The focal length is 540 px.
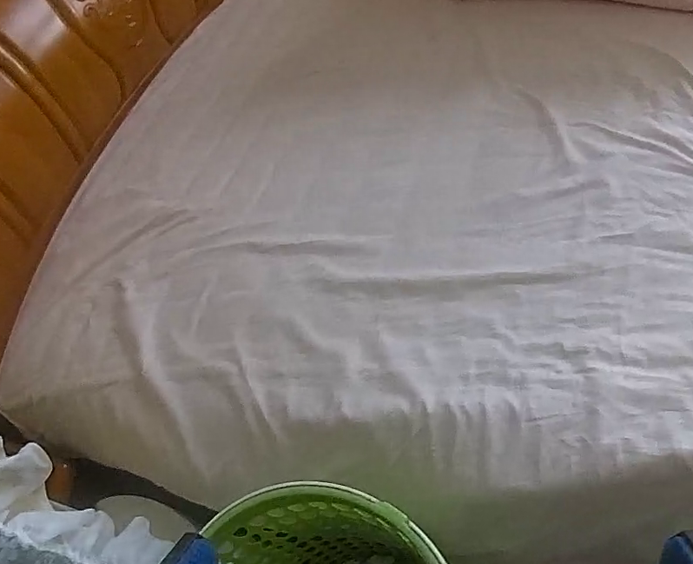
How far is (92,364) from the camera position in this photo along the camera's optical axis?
0.621 meters

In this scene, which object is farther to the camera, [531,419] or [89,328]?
[89,328]

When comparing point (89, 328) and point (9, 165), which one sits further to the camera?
point (9, 165)

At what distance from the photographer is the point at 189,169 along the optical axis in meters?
0.781

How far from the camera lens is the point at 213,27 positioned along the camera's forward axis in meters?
1.093

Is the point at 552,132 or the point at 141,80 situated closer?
the point at 552,132

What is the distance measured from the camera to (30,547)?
1.070ft

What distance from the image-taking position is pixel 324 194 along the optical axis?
0.665 m

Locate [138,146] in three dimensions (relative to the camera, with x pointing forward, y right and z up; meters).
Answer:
(0.874, -0.367, 0.247)

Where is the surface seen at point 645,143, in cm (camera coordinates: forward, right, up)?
(58.8, 36.4, 19.2)

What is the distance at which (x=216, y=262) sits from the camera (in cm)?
64.5

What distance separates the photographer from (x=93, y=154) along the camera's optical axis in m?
0.905

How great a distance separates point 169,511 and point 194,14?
1.065 m

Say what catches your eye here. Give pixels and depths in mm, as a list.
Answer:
- wide bed (526, 234): 551 mm

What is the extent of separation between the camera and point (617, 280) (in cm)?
49.0

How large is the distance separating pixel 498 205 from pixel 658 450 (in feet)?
1.050

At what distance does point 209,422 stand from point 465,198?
1.220 ft

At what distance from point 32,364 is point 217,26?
2.646 ft
